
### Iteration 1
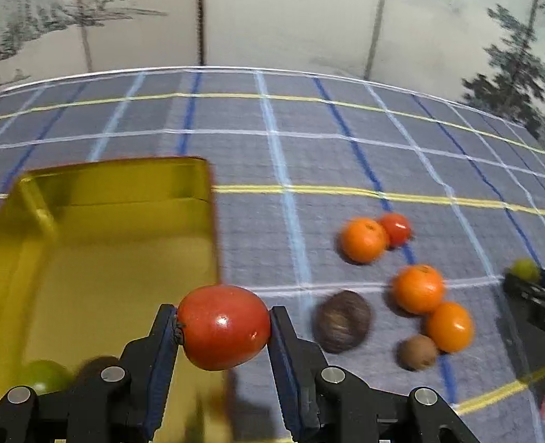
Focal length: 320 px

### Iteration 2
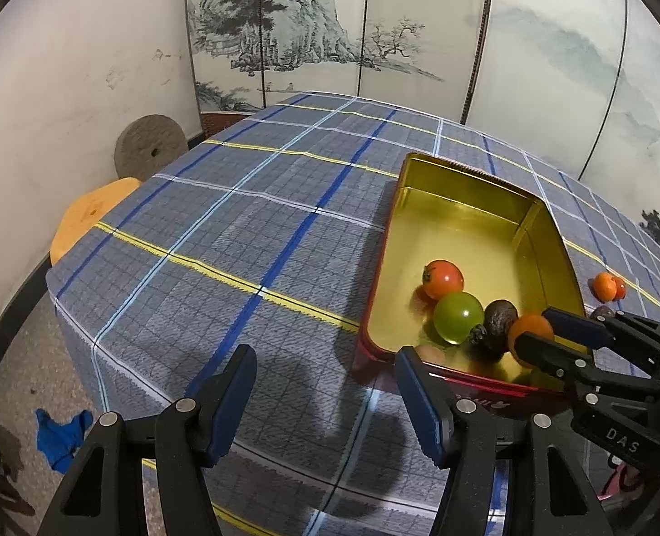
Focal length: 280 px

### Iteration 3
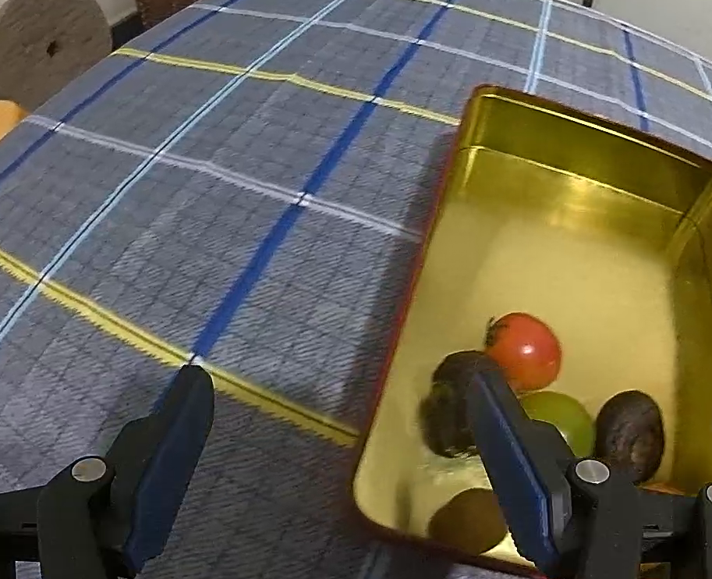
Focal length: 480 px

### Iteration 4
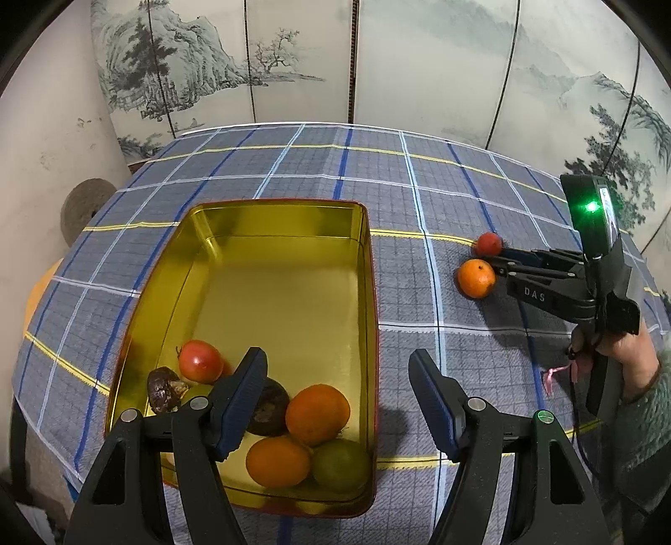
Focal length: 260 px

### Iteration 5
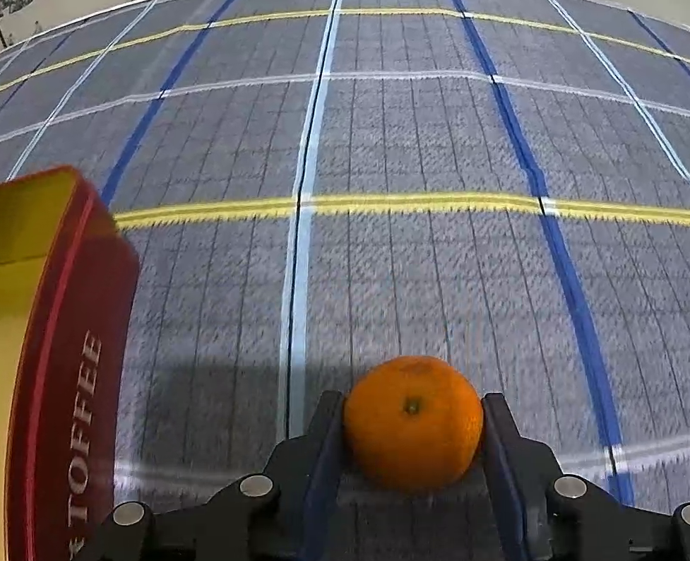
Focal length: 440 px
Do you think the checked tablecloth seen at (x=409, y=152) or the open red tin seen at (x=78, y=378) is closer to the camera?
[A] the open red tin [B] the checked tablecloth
[A]
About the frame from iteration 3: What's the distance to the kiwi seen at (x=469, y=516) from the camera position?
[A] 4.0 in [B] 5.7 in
[B]
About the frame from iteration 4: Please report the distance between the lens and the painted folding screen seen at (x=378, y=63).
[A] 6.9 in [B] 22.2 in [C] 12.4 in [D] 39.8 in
[B]
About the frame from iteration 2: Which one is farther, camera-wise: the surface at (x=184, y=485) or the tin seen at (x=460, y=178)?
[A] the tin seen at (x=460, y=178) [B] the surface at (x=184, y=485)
[A]
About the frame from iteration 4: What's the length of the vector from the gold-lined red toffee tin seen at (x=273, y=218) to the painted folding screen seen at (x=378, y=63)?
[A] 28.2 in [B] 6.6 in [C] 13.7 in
[A]
